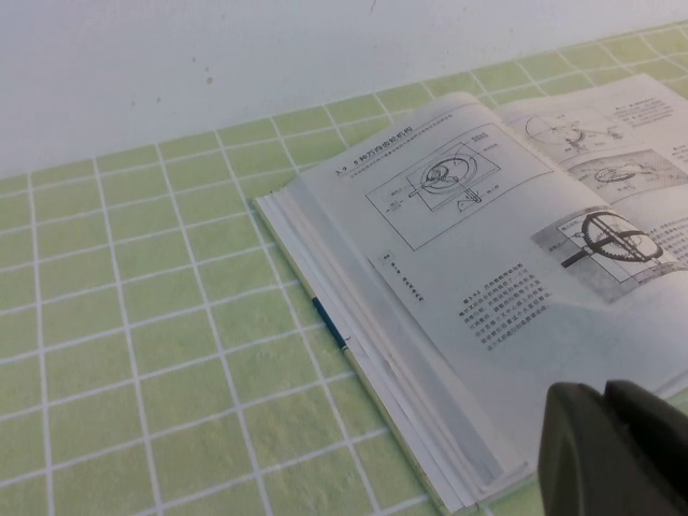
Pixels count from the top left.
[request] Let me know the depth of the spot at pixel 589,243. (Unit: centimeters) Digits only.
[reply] 36.9
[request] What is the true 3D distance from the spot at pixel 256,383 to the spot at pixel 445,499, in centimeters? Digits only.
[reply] 11.6
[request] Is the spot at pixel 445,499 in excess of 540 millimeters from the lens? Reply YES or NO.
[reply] NO
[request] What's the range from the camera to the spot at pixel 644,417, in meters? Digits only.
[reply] 0.096
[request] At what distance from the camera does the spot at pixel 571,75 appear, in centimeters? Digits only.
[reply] 60.9
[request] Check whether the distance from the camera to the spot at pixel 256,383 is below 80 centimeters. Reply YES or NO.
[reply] YES
